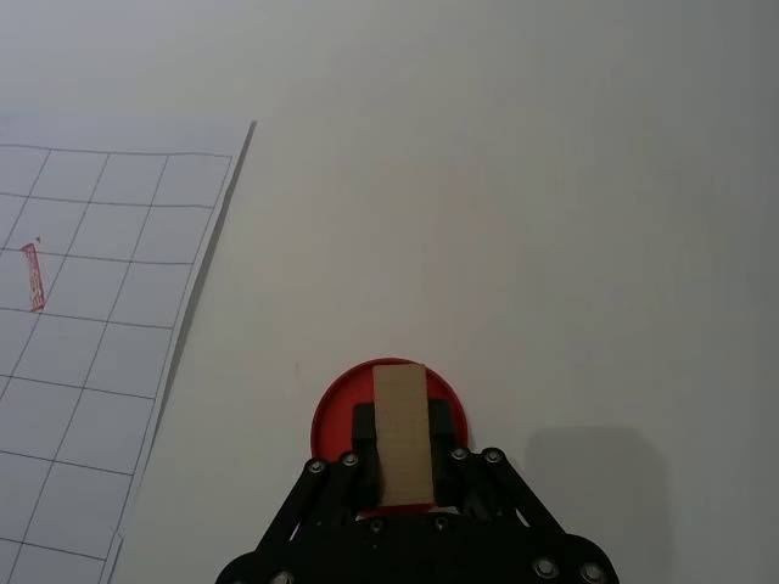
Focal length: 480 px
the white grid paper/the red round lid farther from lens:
the white grid paper
